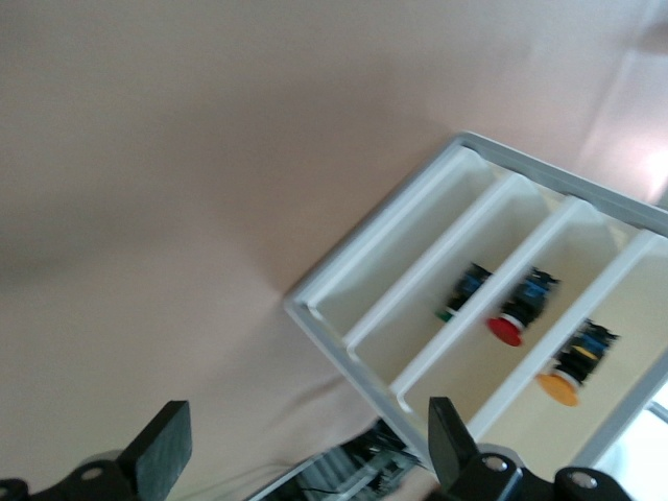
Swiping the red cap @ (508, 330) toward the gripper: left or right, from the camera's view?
Left

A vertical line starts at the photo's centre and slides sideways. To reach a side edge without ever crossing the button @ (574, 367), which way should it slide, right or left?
Left

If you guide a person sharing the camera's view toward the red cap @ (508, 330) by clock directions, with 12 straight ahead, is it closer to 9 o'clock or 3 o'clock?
3 o'clock

